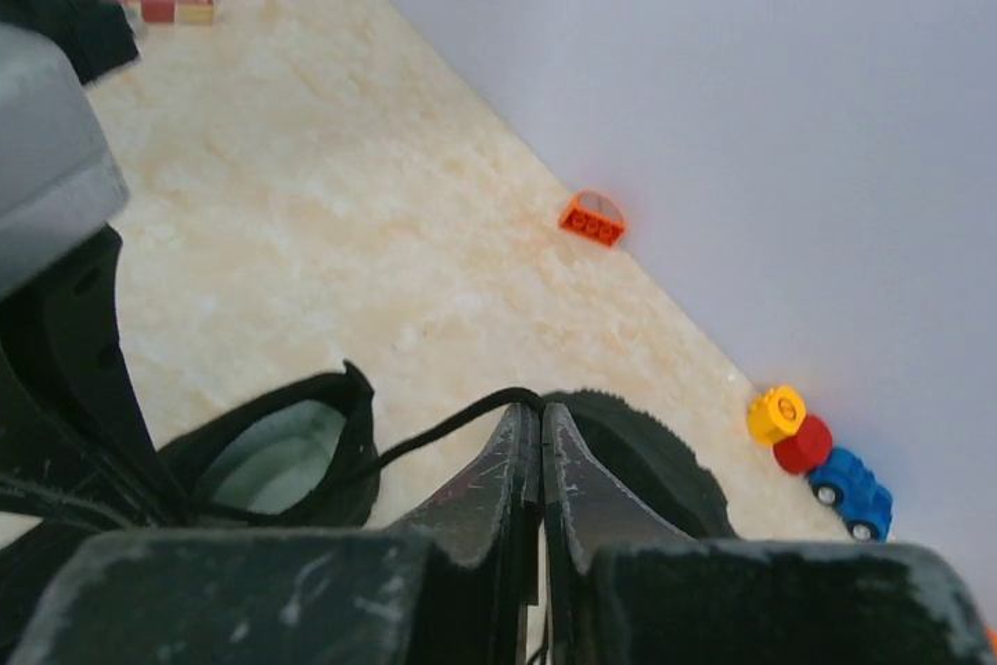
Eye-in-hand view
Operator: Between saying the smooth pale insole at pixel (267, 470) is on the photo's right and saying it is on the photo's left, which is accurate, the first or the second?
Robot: the second
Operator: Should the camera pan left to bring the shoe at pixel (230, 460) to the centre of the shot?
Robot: yes
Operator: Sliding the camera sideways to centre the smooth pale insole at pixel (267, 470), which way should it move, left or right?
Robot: left
